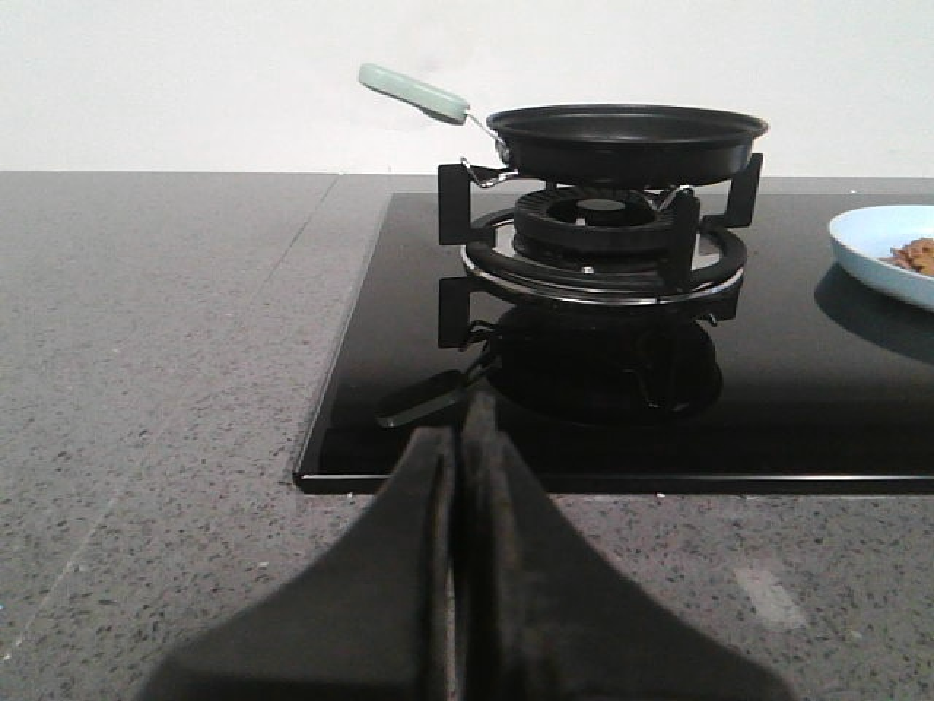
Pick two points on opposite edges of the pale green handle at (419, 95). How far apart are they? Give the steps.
Real size ≈ 6.2 cm
Edge pixels: (360, 72), (465, 114)
Size in pixels = √((465 − 360)² + (114 − 72)²) = 113 px
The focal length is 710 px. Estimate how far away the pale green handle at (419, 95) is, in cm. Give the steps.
Distance = focal length × real size / size in pixels = 710 × 6.2 / 113 = 39.0 cm
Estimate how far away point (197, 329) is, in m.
0.373
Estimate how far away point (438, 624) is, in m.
0.072
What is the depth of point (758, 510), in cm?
24.1
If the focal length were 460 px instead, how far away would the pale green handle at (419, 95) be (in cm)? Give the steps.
Distance = focal length × real size / size in pixels = 460 × 6.2 / 113 = 25.2 cm
